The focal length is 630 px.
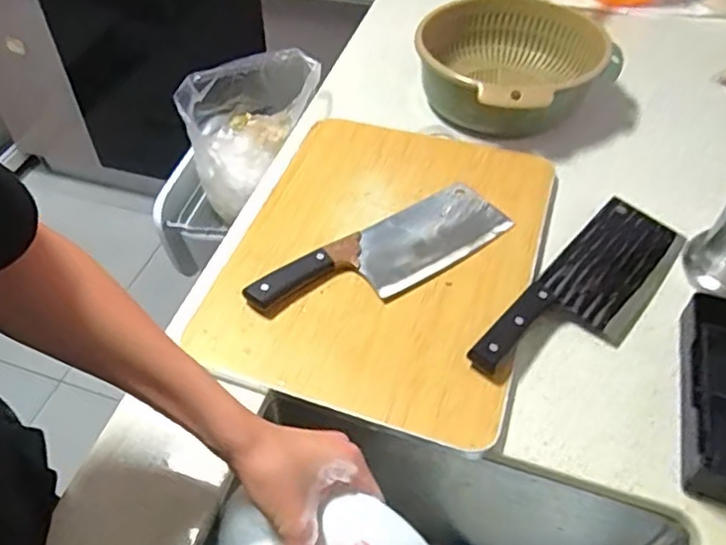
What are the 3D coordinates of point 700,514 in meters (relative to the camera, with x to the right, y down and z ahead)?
(0.255, 0.184, 0.504)

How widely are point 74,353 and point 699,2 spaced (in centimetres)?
109.4

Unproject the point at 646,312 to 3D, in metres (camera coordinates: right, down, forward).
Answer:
(0.268, 0.038, 0.628)

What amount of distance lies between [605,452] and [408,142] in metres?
0.420

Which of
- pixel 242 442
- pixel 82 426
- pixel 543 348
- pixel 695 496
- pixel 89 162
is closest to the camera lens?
pixel 242 442

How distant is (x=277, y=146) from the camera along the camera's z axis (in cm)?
82.7

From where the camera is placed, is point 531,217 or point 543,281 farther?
point 531,217

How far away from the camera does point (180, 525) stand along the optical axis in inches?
18.59

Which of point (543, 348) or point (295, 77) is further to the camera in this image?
point (295, 77)

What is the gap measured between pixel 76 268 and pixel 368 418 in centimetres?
26.6

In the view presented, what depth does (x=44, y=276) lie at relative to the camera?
0.381 m

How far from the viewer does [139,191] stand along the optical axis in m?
1.815

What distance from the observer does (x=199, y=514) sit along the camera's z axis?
1.564ft

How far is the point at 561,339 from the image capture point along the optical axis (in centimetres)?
60.6

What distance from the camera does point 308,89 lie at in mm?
804

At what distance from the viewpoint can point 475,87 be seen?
0.741 metres

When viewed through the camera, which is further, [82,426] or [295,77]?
[295,77]

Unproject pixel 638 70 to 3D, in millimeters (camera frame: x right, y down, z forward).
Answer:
(458, -339, 1106)

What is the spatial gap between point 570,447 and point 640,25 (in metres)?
0.800

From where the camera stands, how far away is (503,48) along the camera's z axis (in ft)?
2.981

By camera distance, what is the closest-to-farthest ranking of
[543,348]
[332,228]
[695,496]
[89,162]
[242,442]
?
[242,442], [695,496], [543,348], [332,228], [89,162]

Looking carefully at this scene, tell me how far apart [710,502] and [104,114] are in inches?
68.68

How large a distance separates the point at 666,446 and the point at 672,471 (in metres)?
0.022
